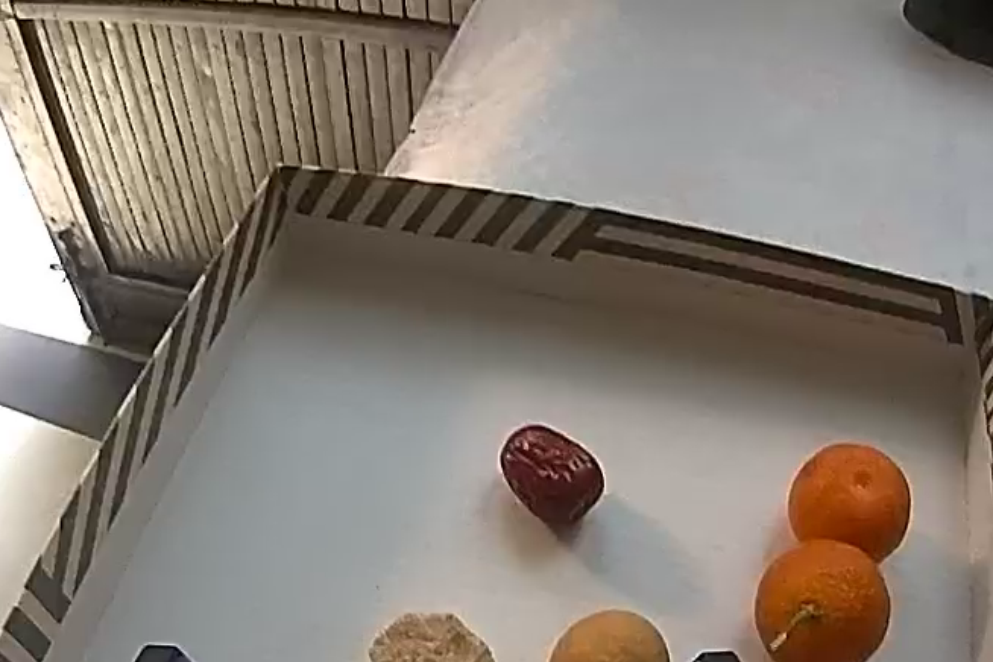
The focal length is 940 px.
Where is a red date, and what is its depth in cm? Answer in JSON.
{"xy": [551, 472], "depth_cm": 22.8}
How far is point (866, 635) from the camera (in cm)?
19.0
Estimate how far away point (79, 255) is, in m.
1.246
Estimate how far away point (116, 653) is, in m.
0.220
